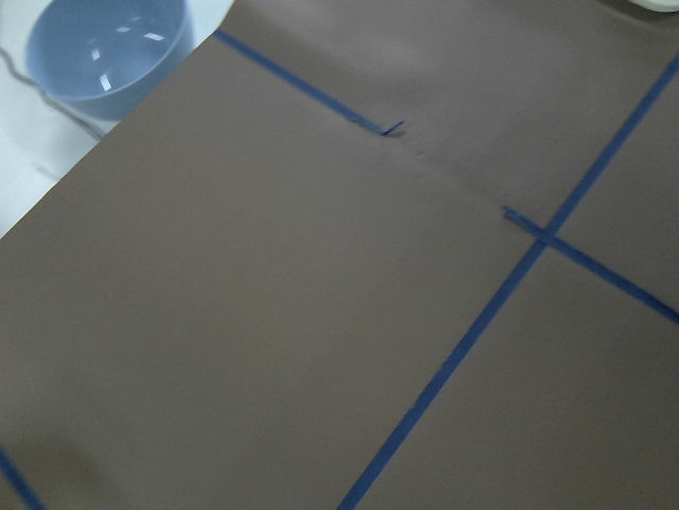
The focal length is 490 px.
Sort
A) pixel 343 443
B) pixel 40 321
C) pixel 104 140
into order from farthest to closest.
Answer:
1. pixel 104 140
2. pixel 40 321
3. pixel 343 443

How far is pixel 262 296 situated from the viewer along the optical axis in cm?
40.1

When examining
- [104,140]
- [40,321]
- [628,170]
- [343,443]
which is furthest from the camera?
[104,140]

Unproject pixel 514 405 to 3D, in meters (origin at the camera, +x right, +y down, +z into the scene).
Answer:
(0.122, 0.103, 0.345)

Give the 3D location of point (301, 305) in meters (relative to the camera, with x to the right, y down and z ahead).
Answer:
(-0.030, 0.038, 0.394)

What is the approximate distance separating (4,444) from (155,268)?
17.9 centimetres

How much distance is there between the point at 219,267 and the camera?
41.5 cm

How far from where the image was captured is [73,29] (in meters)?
0.535

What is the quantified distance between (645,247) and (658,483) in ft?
0.539

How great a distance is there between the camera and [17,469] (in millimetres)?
380

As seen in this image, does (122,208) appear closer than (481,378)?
No

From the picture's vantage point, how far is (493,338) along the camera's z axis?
36.2cm

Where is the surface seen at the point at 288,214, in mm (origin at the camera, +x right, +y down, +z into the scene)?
(-44, -37, 422)

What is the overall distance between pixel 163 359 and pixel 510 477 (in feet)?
0.889

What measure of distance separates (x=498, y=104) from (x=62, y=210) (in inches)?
15.87

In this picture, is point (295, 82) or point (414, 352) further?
point (295, 82)

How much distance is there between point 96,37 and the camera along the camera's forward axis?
0.543 meters

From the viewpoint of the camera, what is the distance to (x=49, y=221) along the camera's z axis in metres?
0.450

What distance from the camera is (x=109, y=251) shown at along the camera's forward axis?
0.434 metres

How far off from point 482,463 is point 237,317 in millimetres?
211

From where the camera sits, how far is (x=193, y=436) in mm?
371

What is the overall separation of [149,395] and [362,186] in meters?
0.241

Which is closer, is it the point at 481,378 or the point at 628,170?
the point at 481,378
